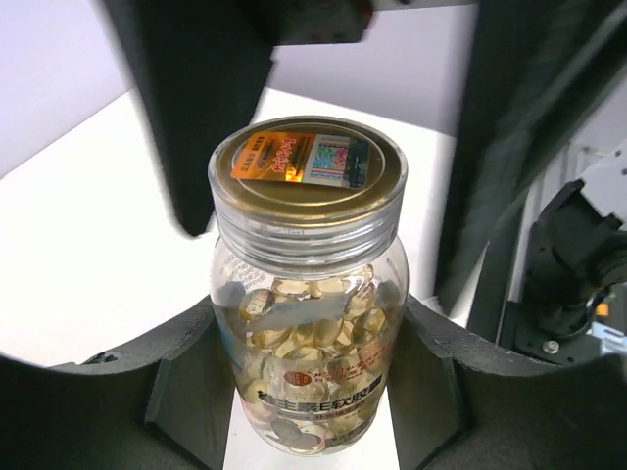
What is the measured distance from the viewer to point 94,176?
0.585 meters

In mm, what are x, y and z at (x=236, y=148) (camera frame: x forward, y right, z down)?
(88, -18, -21)

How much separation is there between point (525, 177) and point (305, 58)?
0.719 metres

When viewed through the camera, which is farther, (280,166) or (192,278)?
(192,278)

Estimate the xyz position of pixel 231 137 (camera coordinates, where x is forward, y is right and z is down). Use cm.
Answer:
(9.2, -2.0, -2.5)

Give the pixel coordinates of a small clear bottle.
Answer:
[364, 258]

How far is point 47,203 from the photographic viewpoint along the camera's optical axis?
54.9cm

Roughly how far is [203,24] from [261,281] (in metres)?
0.080

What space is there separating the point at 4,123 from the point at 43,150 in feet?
0.205

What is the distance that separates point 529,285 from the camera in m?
0.445

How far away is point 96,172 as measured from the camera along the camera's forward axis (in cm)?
59.0

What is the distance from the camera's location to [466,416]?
0.060 m

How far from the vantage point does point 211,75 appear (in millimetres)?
119

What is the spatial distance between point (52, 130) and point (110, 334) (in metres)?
0.432

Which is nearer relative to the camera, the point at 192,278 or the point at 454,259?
the point at 454,259

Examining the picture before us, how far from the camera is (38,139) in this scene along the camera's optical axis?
2.066 ft

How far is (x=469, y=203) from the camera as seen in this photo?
7.2 cm

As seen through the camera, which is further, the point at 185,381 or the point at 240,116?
the point at 240,116
